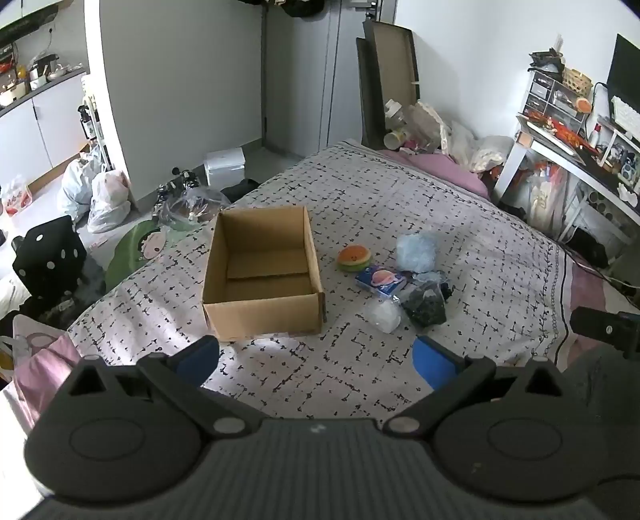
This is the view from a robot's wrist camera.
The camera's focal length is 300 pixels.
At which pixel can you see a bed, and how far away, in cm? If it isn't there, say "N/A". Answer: (x=460, y=224), 62.1 centimeters
